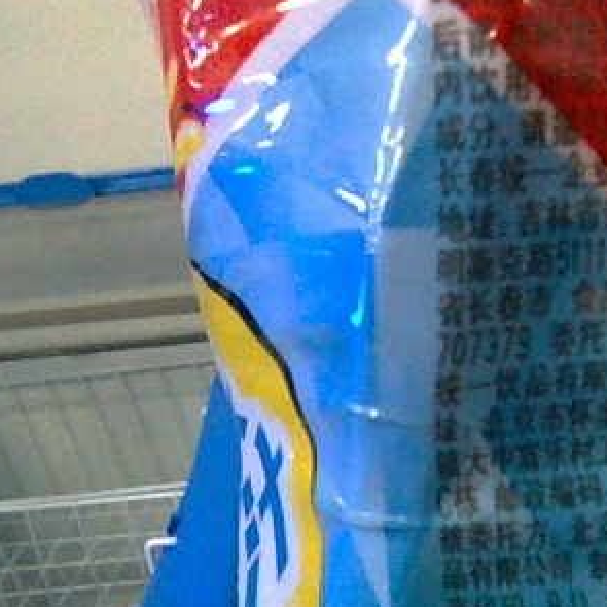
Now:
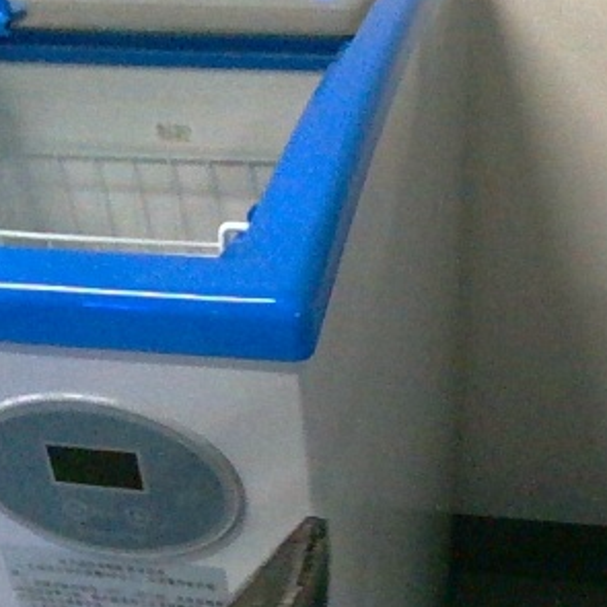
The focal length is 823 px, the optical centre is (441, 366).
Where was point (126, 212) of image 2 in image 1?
[46, 442]
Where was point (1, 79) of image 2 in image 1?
out of view
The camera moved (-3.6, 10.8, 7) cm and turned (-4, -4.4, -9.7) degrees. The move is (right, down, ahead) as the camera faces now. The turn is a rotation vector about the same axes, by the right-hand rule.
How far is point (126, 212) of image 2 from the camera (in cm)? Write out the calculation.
Match in image 1: (46, 442)
Lens distortion: small
Corrected for the turn = (46, 442) rotated by (4, 4.4, 9.7) degrees = (119, 323)
Shift in y = 323 - 212 = 111 px
Pixels from centre = 323 - 366 = -43 px
Depth = (focal length · move down - pixels from centre · move ahead) / shift = (823 · 10.8 - (-43) · 7) / 111 = (8888.4 - (-301)) / 111 = 9189.4 / 111 = 82.8 cm
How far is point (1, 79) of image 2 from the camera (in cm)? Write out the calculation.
Match in image 1: out of view, so can't triangulate
Depth ≈ 76.4 cm
